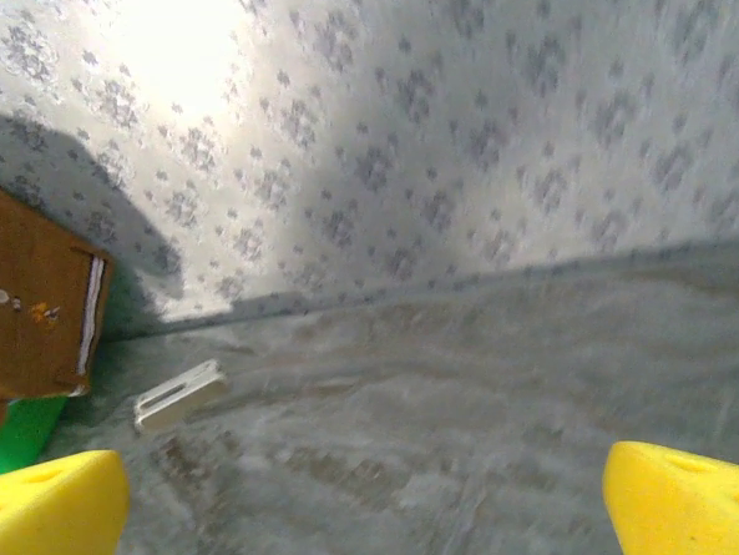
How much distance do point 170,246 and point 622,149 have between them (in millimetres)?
513

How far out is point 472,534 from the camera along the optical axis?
1.225ft

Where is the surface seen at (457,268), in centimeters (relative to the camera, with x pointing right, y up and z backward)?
(10.5, 1.0, -58.0)

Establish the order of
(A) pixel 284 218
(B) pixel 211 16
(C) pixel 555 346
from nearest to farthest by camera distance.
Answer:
(B) pixel 211 16 → (C) pixel 555 346 → (A) pixel 284 218

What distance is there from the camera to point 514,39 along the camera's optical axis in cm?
41.7

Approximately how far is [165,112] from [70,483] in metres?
0.48

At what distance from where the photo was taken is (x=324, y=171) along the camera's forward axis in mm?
512

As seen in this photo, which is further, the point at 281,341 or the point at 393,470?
the point at 281,341

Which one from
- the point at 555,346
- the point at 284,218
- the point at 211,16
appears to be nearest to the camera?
the point at 211,16

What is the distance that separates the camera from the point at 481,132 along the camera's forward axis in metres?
0.47

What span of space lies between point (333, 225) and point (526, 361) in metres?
0.25

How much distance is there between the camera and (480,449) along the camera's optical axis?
42.3 centimetres

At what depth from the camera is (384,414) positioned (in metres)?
0.48

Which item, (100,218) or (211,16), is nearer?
(211,16)

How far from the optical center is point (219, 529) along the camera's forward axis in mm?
431

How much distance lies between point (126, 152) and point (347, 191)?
0.786 feet

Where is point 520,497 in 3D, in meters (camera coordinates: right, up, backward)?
(0.120, -0.175, -0.385)

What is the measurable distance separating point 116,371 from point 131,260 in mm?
151

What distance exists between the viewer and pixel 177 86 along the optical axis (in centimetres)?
46.5

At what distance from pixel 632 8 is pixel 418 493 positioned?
435 mm

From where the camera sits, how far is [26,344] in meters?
0.48

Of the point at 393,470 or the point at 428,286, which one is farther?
the point at 428,286

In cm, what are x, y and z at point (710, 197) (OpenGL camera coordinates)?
(34.7, 8.1, -49.7)
